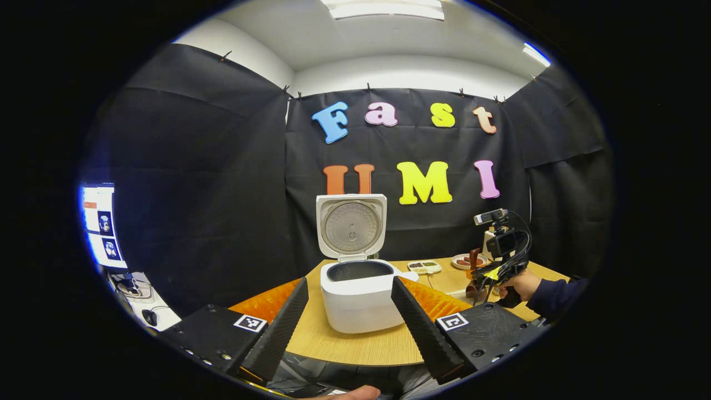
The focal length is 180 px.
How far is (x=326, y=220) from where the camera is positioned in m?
0.529

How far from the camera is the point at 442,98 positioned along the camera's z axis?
1.013 m

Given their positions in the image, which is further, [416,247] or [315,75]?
[315,75]

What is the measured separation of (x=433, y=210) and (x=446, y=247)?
286mm

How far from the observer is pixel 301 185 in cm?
106.7

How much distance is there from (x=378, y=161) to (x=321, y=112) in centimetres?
58.3

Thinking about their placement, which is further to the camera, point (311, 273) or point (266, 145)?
point (266, 145)

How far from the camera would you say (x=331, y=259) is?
105.3cm

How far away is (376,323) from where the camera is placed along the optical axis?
31.0cm

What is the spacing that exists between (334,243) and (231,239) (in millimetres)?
536

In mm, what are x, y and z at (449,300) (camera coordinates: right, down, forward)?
(64, 76, 90)

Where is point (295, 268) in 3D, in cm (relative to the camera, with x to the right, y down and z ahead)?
(-39.6, 50.9, 107.5)

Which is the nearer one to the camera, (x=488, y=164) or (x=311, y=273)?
(x=311, y=273)

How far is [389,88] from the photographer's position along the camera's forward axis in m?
1.057

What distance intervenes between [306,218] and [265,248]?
33.5cm

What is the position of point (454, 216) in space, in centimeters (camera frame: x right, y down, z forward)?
(62.1, 10.4, 97.6)

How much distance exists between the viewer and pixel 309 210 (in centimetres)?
106.4

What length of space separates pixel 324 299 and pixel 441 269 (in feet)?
2.033

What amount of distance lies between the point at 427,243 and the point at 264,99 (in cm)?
144.3

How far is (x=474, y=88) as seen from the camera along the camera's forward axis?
1013mm

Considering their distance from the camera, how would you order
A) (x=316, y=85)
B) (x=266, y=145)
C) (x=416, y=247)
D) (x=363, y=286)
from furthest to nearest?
(x=316, y=85) > (x=416, y=247) > (x=266, y=145) > (x=363, y=286)

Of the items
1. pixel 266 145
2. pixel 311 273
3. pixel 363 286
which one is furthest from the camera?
pixel 266 145

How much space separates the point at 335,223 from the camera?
1.767 feet
